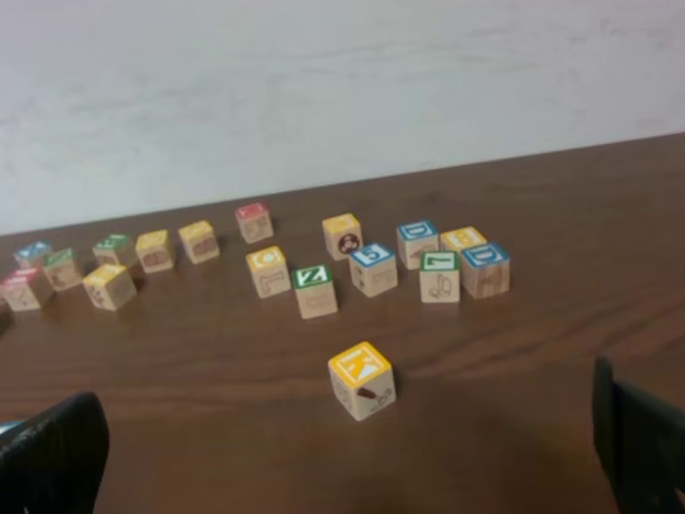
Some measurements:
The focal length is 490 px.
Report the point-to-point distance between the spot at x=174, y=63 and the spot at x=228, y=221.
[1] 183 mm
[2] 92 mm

1

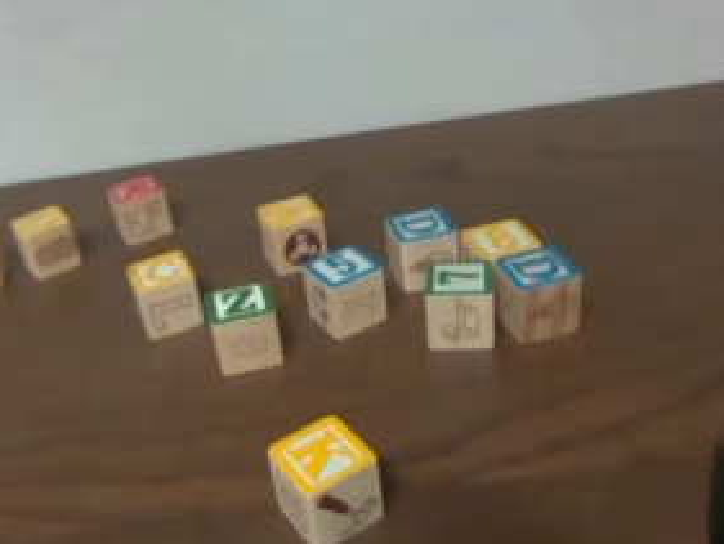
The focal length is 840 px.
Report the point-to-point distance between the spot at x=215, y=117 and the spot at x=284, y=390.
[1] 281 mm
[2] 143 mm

1

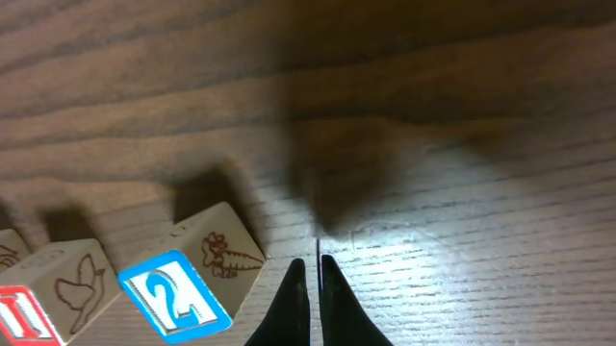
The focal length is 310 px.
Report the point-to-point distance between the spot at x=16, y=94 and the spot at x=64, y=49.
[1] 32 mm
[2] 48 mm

1

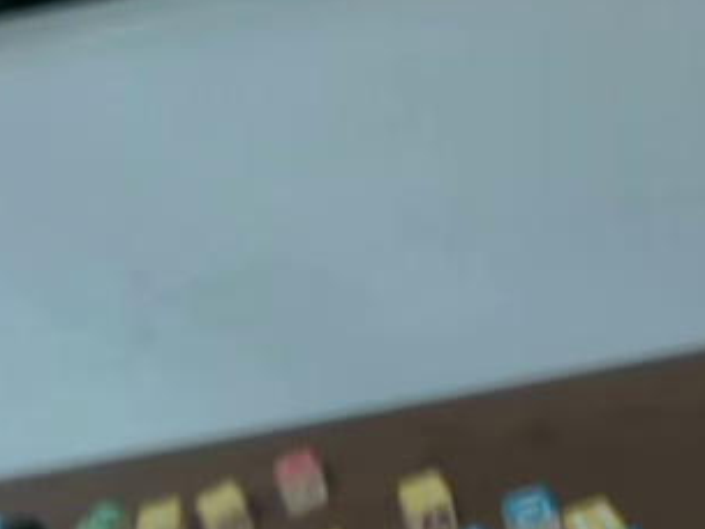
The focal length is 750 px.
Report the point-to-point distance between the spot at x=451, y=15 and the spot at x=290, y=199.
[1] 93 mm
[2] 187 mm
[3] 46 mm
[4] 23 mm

2

